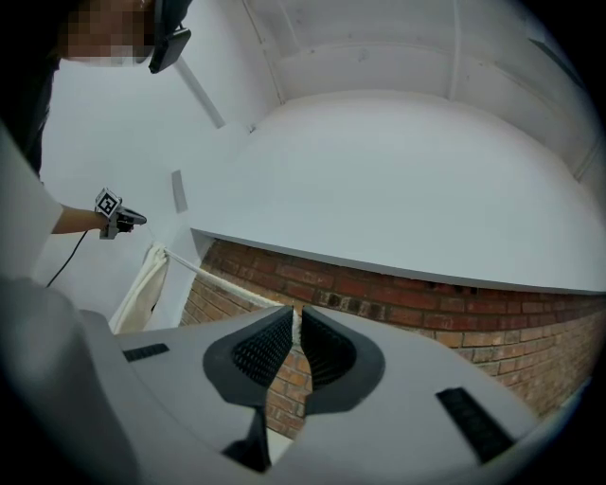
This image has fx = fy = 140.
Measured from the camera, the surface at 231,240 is 54.8 cm away.
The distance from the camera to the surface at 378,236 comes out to 34.2 cm.
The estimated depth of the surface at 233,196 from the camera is 61.7 cm.
